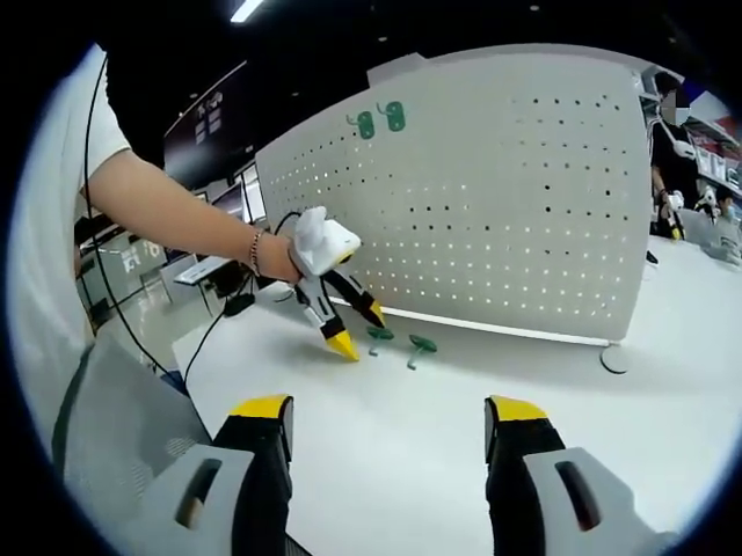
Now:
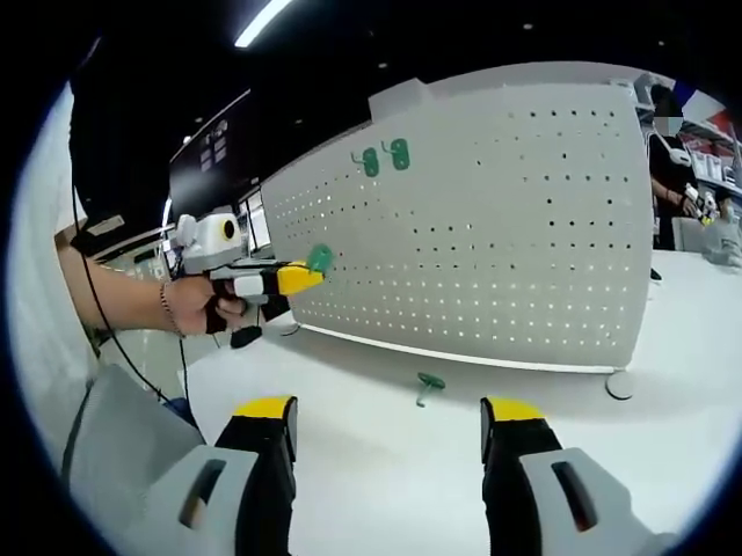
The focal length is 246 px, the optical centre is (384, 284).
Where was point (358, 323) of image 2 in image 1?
hidden
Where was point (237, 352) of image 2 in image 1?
[230, 320]
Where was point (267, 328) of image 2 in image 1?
[260, 295]
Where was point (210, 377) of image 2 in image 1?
[204, 348]
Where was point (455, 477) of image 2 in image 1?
[445, 443]
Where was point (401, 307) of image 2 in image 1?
[394, 269]
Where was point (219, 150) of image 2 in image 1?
[214, 121]
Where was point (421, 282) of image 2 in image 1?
[414, 242]
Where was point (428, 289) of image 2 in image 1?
[421, 249]
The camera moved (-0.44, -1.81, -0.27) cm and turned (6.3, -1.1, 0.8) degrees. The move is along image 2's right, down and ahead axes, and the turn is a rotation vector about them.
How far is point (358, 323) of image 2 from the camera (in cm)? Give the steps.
Same point in image 1: hidden, so can't triangulate
Estimated depth: about 47.0 cm
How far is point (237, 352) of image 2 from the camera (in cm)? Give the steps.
Same point in image 1: (230, 320)
Lens distortion: too large to triangulate
Estimated depth: about 51.8 cm
